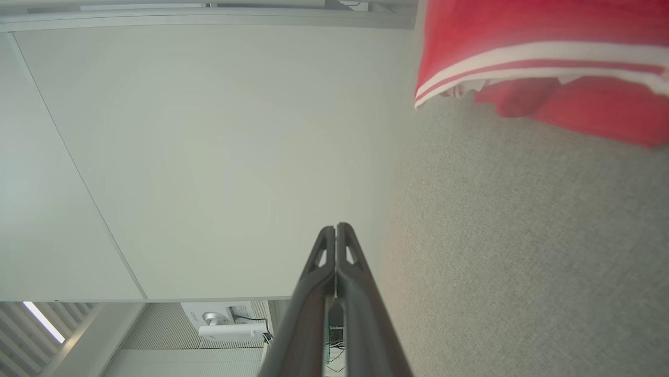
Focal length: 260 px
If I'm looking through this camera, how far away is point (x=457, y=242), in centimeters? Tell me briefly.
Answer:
The z-distance from the camera to point (x=457, y=242) is 23.1cm.
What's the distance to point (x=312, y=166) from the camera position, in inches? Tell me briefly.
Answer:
From the viewpoint of this photo, point (x=312, y=166) is 27.6in away.
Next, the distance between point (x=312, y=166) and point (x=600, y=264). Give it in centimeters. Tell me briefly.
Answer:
The estimated distance from point (x=600, y=264) to point (x=312, y=166) is 62.0cm.
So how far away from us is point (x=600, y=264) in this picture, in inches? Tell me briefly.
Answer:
Along the camera's viewing axis, point (x=600, y=264) is 4.6in out.
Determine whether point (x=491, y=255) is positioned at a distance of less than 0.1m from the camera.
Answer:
Nope.
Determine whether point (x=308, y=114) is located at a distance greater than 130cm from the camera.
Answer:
Nope.
